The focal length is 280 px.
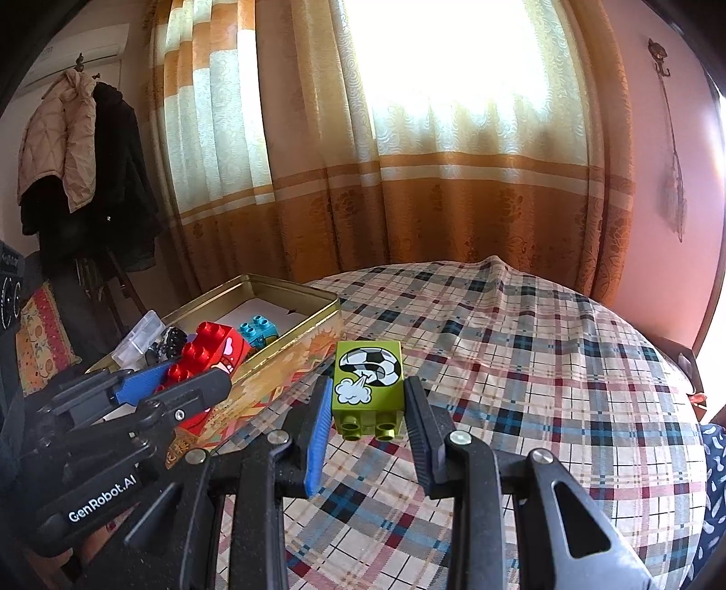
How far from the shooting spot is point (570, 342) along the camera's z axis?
236 mm

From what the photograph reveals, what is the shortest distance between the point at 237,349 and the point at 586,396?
0.883 ft

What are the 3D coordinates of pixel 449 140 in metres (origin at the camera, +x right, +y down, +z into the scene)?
(0.186, -0.383, 0.516)

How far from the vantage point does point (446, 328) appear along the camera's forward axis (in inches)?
11.72

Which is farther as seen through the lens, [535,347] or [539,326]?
[539,326]

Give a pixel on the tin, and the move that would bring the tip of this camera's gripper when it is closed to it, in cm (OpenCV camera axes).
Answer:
(313, 336), offset (-5.0, -1.4, 12.7)

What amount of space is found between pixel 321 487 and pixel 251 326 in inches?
6.61

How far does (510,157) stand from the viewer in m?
0.47

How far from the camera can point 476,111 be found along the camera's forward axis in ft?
1.61

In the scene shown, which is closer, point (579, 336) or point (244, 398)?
point (244, 398)

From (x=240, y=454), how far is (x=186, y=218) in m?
1.48

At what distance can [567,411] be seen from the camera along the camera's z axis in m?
0.17

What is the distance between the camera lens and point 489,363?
0.797 feet

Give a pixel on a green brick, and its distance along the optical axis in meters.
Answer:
(368, 386), 0.118 meters

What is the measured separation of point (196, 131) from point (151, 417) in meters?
1.35

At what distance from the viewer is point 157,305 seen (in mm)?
1416

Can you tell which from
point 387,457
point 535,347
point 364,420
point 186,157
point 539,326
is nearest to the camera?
point 364,420

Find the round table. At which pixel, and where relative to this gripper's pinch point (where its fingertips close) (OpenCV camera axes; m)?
(545, 363), offset (0.171, 0.013, 0.096)

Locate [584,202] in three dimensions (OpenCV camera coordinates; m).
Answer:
(0.460, -0.232, 0.419)

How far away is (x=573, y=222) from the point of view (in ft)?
1.52
